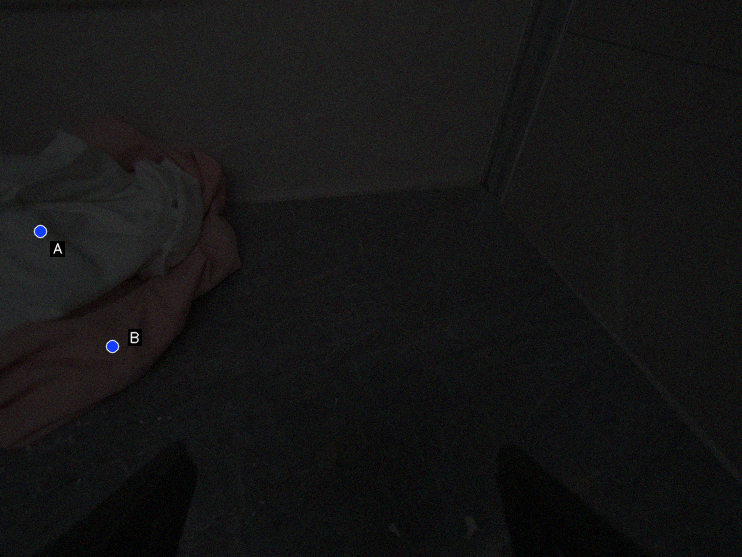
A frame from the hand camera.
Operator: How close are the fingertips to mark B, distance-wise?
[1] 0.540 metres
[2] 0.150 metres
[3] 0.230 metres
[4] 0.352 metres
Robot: 3
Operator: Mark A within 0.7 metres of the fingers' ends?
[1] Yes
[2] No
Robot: 1
